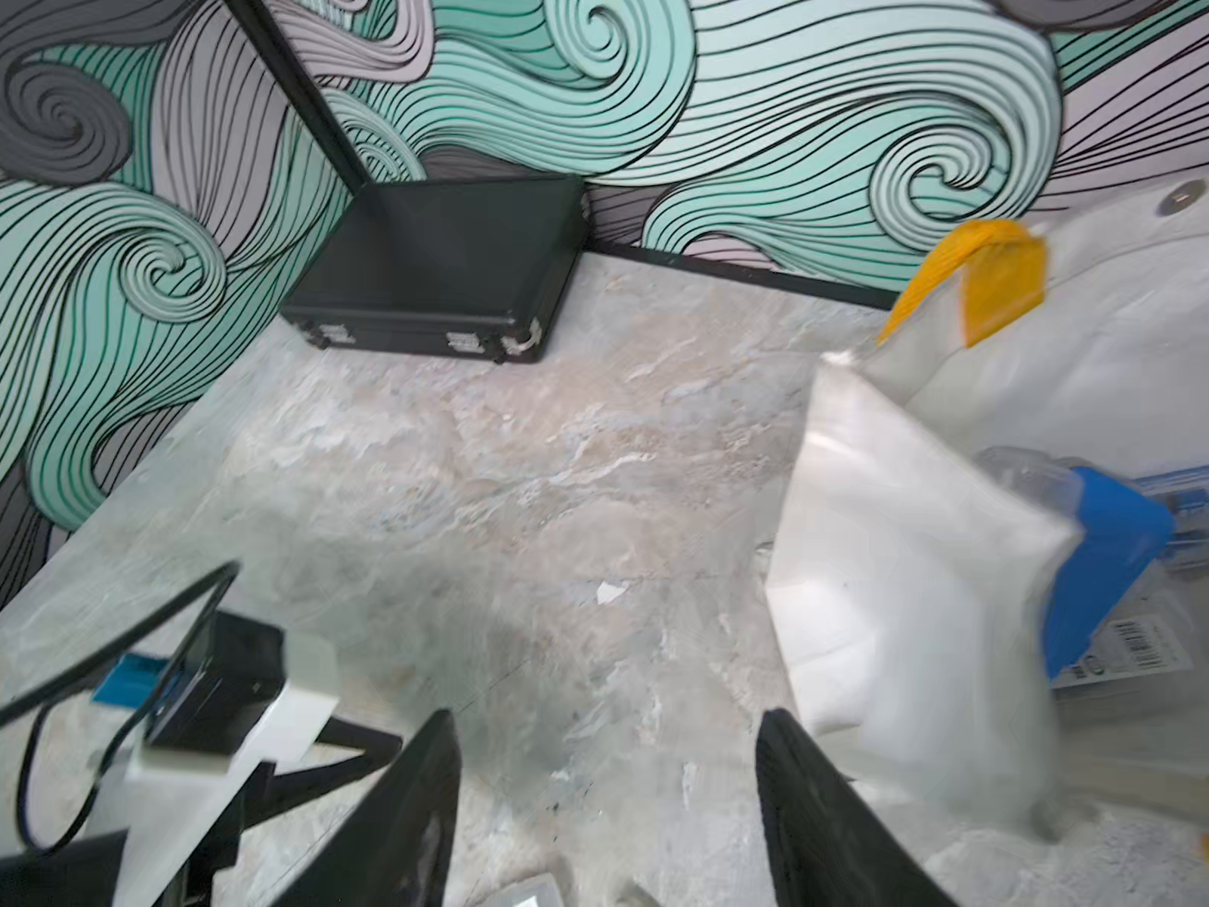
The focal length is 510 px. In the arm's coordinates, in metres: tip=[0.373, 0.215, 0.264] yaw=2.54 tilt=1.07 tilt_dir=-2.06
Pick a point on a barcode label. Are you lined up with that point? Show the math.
Barcode label: pixel (1136, 647)
Spot straight below the gripper: (683, 793)
Error right in the image ≈ 0.227 m
Error up in the image ≈ 0.054 m
Image right, in the arm's axes = (cos(yaw), sin(yaw)) = (cos(2.54), sin(2.54)) = (-0.824, 0.566)
Image up, in the arm's axes = (-sin(yaw), cos(yaw)) = (-0.566, -0.824)
Move = error right × image right + error up × image up = 0.227 × (-0.824, 0.566) + 0.054 × (-0.566, -0.824) = (-0.218, 0.084) m
Target = tip + move = (0.373, 0.215) + (-0.218, 0.084) = (0.155, 0.299) m
Length of the move = √((-0.218)² + 0.084²) = 0.234 m
Lined up (within 0.02 m)? 0.234 ≥ 0.02, so no
